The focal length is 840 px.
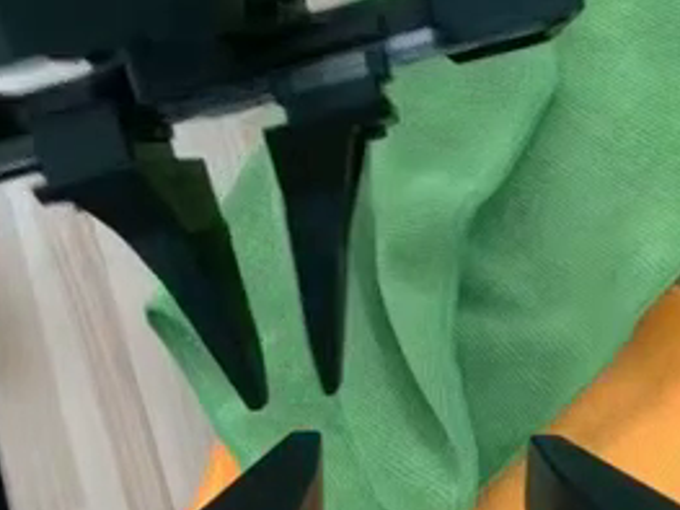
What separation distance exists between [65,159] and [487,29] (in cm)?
10.1

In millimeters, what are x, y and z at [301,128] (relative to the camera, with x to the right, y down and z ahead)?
(-9, -29, 202)

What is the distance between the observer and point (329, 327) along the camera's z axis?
8.57 inches

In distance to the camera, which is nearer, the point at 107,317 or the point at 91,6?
the point at 91,6

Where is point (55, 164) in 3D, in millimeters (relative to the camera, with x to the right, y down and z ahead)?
(-67, -21, 203)

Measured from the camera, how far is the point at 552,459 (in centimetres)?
9.4

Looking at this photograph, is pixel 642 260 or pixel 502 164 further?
pixel 502 164

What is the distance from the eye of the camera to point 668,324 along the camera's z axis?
11.59 inches

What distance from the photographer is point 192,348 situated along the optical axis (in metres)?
0.381

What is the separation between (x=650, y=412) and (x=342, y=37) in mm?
173

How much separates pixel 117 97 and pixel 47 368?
0.860ft

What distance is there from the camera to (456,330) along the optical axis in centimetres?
32.5

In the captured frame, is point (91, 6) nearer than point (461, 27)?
Yes

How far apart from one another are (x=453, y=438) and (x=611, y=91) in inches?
6.09

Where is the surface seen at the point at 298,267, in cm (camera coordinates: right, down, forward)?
(-1.0, 0.4, 21.4)

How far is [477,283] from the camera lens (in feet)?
1.086

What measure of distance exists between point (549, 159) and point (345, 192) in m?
0.158

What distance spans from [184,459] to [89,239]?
130 mm

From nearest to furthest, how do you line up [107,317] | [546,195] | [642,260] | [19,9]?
1. [19,9]
2. [642,260]
3. [546,195]
4. [107,317]

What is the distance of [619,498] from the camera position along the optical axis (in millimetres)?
80

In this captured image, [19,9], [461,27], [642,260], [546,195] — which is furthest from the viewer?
[546,195]

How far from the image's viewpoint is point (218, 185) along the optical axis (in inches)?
16.26

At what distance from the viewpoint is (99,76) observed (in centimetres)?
20.5
